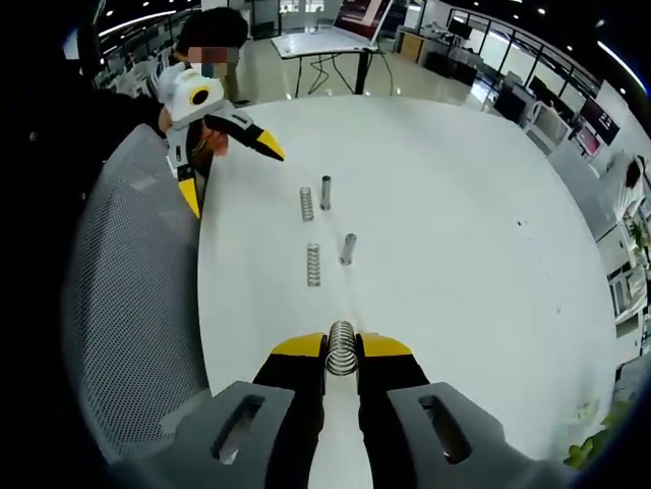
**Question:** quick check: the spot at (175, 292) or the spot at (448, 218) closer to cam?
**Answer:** spot at (175, 292)

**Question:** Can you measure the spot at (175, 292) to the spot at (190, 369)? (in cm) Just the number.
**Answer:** 10.4

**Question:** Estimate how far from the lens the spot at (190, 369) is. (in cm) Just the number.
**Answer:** 18.9

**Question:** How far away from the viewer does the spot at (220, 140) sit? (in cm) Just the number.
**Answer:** 26.1

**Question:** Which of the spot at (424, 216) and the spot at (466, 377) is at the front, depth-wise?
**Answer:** spot at (466, 377)

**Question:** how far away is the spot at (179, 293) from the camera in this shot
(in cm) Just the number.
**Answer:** 23.2

